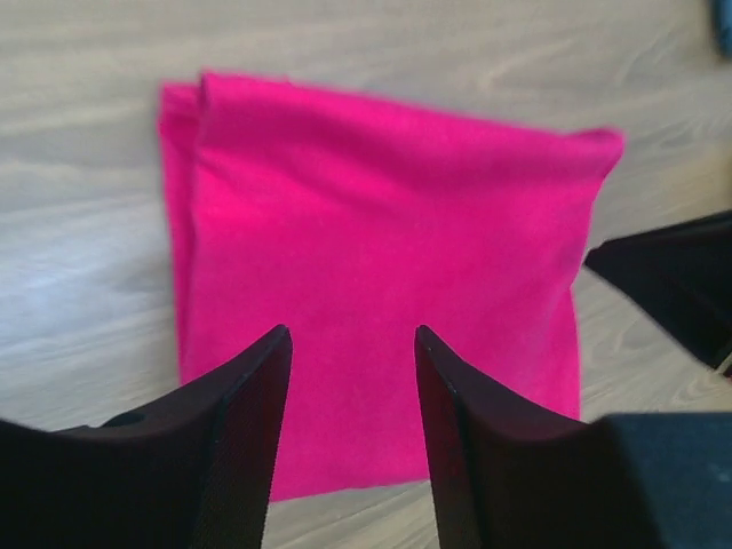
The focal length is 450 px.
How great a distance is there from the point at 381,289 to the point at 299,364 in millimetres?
65

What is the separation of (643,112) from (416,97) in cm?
21.5

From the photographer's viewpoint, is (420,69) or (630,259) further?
(420,69)

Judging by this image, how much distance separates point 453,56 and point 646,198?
0.679 feet

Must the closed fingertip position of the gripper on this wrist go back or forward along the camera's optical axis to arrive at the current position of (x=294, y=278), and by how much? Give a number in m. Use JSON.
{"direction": "forward", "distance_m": 0.098}

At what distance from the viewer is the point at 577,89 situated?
336mm

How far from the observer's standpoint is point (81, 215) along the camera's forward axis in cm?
21.1

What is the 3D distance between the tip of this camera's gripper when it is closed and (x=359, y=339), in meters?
0.118

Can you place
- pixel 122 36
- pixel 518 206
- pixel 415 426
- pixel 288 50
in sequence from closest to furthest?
pixel 122 36 < pixel 288 50 < pixel 415 426 < pixel 518 206

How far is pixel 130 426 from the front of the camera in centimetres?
6.8

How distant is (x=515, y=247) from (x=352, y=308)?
0.127 metres

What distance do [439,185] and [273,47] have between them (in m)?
0.124

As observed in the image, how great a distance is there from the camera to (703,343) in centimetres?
20.3

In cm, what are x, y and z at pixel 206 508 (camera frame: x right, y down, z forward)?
(-2.7, 3.7, 7.3)

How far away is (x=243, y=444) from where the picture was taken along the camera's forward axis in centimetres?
9.3

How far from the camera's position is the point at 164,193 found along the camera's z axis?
0.738ft

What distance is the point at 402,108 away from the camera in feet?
0.871

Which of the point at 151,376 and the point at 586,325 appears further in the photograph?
the point at 586,325

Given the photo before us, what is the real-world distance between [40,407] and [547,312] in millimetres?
309

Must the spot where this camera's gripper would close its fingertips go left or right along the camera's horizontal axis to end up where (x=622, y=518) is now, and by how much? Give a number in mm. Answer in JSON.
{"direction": "right", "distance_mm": 25}

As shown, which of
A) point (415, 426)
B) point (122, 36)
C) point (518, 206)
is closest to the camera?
point (122, 36)

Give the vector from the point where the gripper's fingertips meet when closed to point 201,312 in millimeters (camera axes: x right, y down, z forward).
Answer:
(-79, 0, 77)

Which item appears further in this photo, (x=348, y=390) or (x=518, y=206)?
(x=518, y=206)

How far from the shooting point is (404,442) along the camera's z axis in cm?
27.8

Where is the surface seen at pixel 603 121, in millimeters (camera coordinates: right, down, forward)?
(184, -125, 348)

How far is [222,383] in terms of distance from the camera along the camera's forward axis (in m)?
0.094

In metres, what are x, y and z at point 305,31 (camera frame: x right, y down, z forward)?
(-0.036, -0.142, 0.253)
